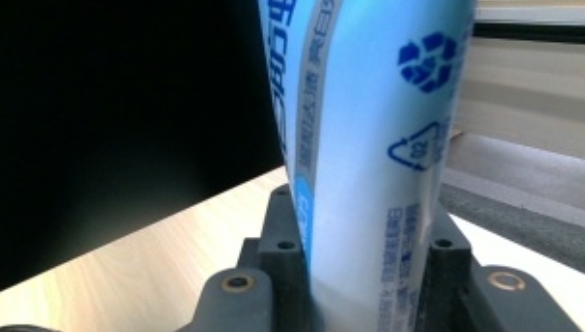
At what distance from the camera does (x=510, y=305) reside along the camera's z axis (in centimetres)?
6.2

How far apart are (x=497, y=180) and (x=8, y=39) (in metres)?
1.660

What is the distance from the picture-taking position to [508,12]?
3.462ft

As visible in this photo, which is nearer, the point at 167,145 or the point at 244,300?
the point at 244,300

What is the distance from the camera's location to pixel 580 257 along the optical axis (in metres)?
1.299

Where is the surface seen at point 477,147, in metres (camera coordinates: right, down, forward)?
(0.874, -0.085, 1.943)

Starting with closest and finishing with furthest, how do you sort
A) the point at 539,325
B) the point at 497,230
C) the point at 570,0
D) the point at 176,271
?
1. the point at 539,325
2. the point at 176,271
3. the point at 570,0
4. the point at 497,230

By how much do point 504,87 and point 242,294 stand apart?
5.172 feet

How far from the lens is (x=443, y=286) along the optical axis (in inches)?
2.99

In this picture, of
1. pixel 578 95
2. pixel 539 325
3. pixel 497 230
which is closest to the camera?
pixel 539 325

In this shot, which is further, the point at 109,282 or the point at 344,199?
the point at 109,282

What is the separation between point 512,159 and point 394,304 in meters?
1.960

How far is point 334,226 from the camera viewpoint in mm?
65

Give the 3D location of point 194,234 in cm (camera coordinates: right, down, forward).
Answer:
(-13.6, 9.6, 58.4)

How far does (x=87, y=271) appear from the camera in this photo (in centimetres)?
55.3

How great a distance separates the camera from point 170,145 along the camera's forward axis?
0.918 meters

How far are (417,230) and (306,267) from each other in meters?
0.023

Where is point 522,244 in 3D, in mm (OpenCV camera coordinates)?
(805, 274, 1416)

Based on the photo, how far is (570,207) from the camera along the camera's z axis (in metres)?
1.442

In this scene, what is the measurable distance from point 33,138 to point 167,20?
0.331 meters

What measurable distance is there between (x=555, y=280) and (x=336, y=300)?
0.414m

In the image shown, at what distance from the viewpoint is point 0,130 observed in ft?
2.518

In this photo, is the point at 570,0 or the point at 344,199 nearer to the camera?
the point at 344,199
